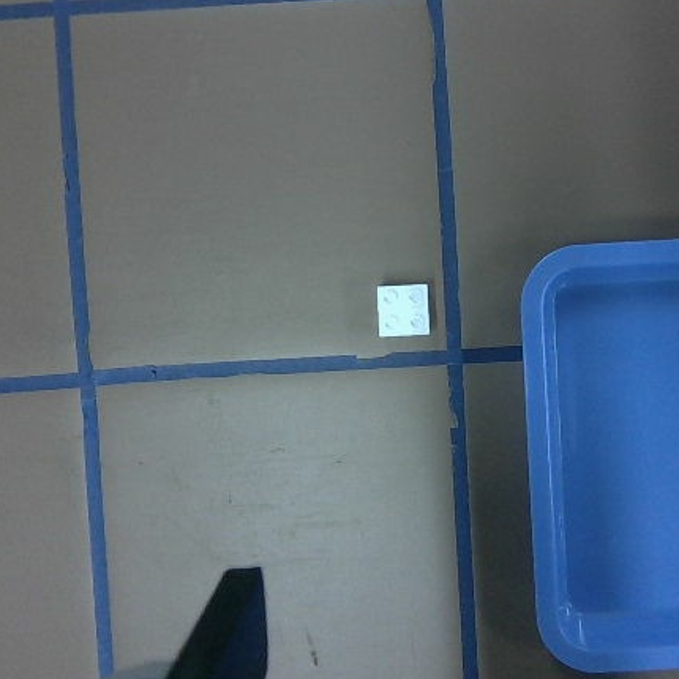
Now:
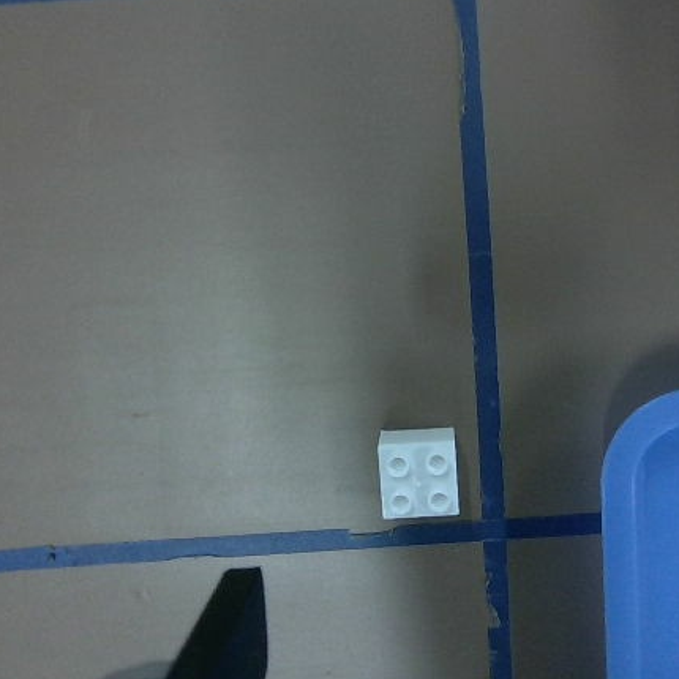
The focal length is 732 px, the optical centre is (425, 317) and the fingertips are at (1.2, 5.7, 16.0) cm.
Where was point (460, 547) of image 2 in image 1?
[431, 369]
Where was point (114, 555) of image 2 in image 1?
[196, 371]
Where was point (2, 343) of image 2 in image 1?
[130, 226]
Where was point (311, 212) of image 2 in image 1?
[334, 142]
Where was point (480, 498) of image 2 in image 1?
[445, 334]
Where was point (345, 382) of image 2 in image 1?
[354, 253]
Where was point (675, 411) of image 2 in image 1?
[569, 258]
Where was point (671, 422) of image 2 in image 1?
[567, 265]
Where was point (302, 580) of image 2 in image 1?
[323, 391]
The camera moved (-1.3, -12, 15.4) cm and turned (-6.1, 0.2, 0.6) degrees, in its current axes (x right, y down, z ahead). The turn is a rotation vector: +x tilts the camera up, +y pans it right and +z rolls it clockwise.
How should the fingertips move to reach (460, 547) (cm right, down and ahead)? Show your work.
In image 1: (431, 369)
Lens distortion: small
Corrected for the turn = (431, 369) rotated by (6.1, -0.2, -0.6) degrees = (429, 291)
Shift in y = 291 − 547 = -256 px
Pixels from centre = 291 − 317 = -26 px
Depth = (focal length × move down − pixels from centre × move ahead) / shift = (732 × (-12) − (-26) × 15.4) / (-256) = (-8784 − (-400.4)) / (-256) = -8383.6 / (-256) = 32.7 cm
Right of the camera = (x − centre x) × depth / focal length = (460 − 425) × 32.7 / 732 = 1.6 cm
Down from the camera = (y − centre y) × depth / focal length = (547 − 317) × 32.7 / 732 = 10.3 cm
Offset = (right, down, depth) − fingertips = (1.6, 10.3, 32.7) − (1.2, 5.7, 16.0) = (0.4, 4.6, 16.7) cm
Between the fingers? no
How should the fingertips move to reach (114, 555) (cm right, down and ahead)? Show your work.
In image 1: (196, 371)
Lens distortion: small
Corrected for the turn = (196, 371) rotated by (6.1, -0.2, -0.6) degrees = (194, 295)
Shift in y = 295 − 555 = -260 px
Pixels from centre = 295 − 317 = -22 px
Depth = (focal length × move down − pixels from centre × move ahead) / shift = (732 × (-12) − (-22) × 15.4) / (-260) = (-8784 − (-338.8)) / (-260) = -8445.2 / (-260) = 32.5 cm
Right of the camera = (x − centre x) × depth / focal length = (114 − 425) × 32.5 / 732 = -13.8 cm
Down from the camera = (y − centre y) × depth / focal length = (555 − 317) × 32.5 / 732 = 10.6 cm
Offset = (right, down, depth) − fingertips = (-13.8, 10.6, 32.5) − (1.2, 5.7, 16.0) = (-15.0, 4.9, 16.5) cm
Between the fingers? no
